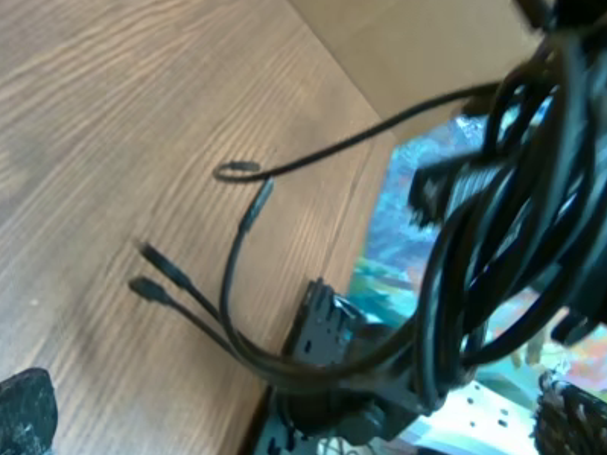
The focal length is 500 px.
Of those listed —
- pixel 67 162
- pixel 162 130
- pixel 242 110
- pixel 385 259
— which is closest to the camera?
pixel 67 162

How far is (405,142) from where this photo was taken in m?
0.906

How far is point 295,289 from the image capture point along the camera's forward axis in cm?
58.3

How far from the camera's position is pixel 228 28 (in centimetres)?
65.6

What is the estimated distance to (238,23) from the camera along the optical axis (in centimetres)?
67.4

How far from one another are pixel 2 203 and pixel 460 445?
1.314 feet

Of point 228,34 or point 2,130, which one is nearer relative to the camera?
point 2,130

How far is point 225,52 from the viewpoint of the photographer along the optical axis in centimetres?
63.4

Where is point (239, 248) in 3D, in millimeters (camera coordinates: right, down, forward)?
(-69, 23, 539)

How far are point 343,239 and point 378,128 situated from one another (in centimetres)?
22.7

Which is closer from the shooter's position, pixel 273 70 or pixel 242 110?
pixel 242 110

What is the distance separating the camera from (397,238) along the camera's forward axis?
3.574 feet

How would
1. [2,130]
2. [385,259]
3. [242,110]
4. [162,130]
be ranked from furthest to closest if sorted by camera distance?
[385,259] > [242,110] > [162,130] > [2,130]

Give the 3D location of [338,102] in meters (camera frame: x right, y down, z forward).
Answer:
(0.056, -0.200, 0.792)

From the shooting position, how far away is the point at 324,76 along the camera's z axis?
0.788 meters

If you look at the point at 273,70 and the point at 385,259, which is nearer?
the point at 273,70

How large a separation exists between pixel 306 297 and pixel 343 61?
1.446ft

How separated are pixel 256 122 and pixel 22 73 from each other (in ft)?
0.902

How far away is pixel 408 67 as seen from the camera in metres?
0.800

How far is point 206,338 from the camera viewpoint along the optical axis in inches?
18.61

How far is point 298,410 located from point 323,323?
128mm

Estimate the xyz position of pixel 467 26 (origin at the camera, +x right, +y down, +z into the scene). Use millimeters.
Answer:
(244, -298, 729)

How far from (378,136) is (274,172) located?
0.974 ft
